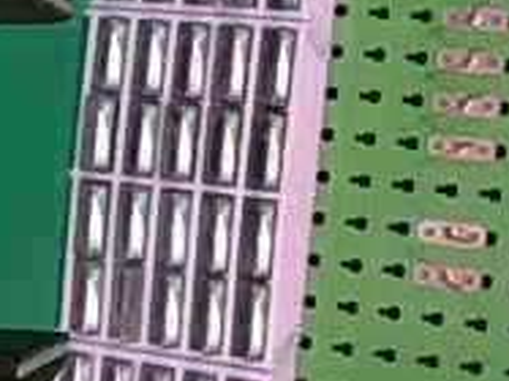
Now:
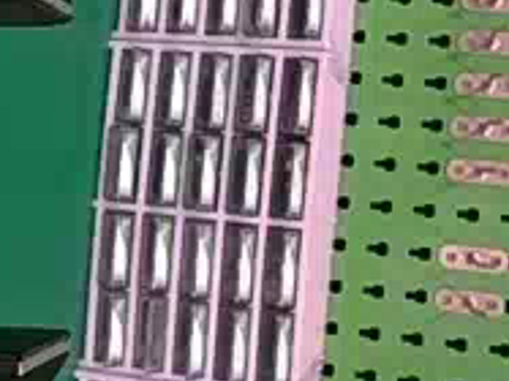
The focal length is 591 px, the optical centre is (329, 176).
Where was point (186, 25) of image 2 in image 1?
out of view
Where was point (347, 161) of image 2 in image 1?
[326, 136]
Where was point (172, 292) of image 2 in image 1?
[149, 262]
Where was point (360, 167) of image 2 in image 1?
[340, 141]
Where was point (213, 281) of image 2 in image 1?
[189, 251]
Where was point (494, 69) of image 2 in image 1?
[474, 45]
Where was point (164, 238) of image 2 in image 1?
[141, 207]
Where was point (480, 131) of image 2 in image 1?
[460, 107]
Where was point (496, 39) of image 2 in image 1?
[478, 14]
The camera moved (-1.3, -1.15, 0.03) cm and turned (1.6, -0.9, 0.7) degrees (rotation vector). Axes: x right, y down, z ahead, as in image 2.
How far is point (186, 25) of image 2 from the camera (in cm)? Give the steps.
Match in image 1: out of view, so can't triangulate
Depth by eye ≈ 57.6 cm
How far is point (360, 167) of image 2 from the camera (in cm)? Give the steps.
Match in image 1: (340, 141)
Lens distortion: small
With the camera's turn undone = (340, 141) rotated by (-1.6, 0.9, -0.7) degrees = (349, 157)
Disparity in x = 349 - 360 = -11 px
Pixels from centre = 349 - 329 = 20 px
Depth = (focal length · move right - pixels from centre · move ahead) / disparity = (591 · (-1.3) - 20 · 0.03) / (-11) = (-768.3 - 0.6) / (-11) = -768.9 / (-11) = 69.9 cm
